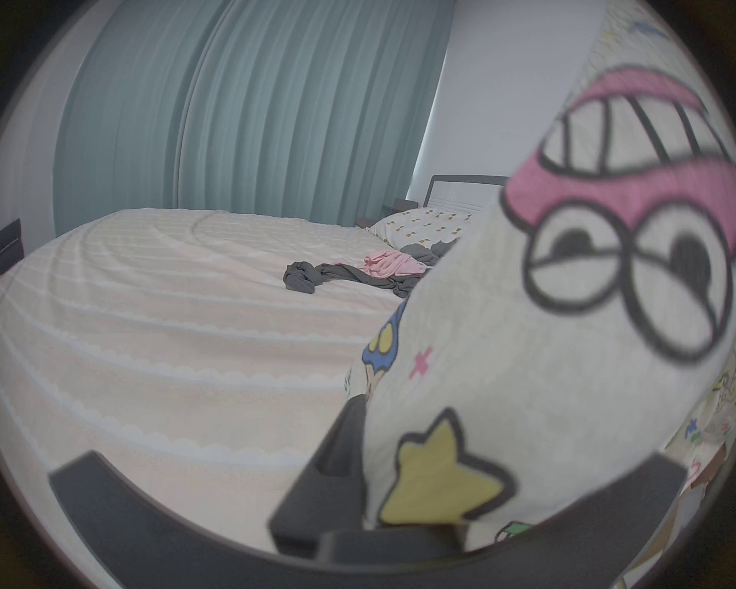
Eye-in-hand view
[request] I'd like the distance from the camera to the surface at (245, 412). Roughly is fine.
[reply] 15 cm
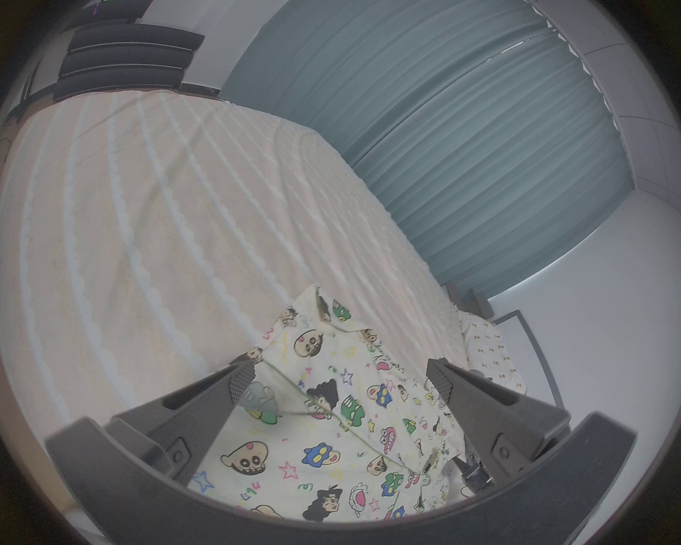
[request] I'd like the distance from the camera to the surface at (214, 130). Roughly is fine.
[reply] 34 cm
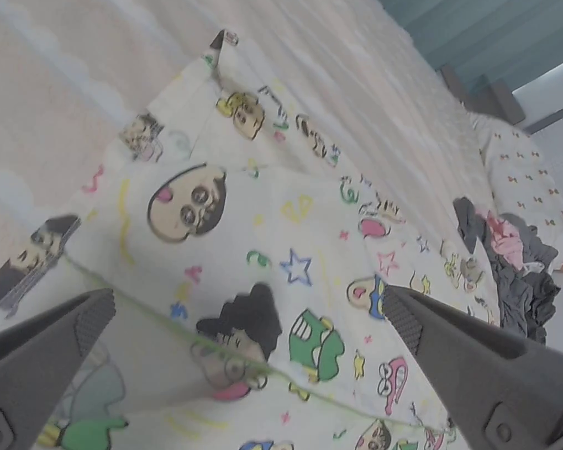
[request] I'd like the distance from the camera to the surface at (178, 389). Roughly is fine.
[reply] 13 cm
